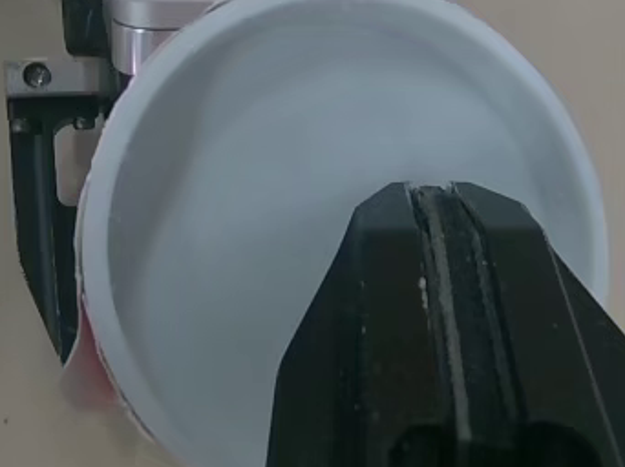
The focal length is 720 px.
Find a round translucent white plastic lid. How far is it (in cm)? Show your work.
Location: (322, 90)
Opposite edges: (99, 344), (539, 74)
Span in the image = √((539 - 99)² + (344 - 74)²) = 516 px
Actual span ≈ 7.0 cm
Distance from the camera = focal length × actual span / span in the image = 720 × 7.0 / 516 = 9.8 cm
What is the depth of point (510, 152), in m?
0.109
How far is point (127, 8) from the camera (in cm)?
12.6
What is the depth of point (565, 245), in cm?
10.8
